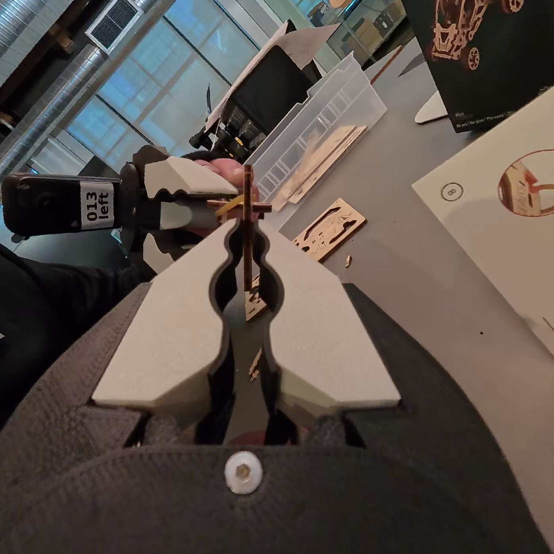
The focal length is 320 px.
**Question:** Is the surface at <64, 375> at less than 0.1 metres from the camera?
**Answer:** yes

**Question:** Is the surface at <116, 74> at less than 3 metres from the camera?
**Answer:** no

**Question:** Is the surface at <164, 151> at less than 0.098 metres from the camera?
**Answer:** no

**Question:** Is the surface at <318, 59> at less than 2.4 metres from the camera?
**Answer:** no

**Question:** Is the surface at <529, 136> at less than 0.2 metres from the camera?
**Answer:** yes

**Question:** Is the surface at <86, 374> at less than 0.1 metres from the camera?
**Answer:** yes

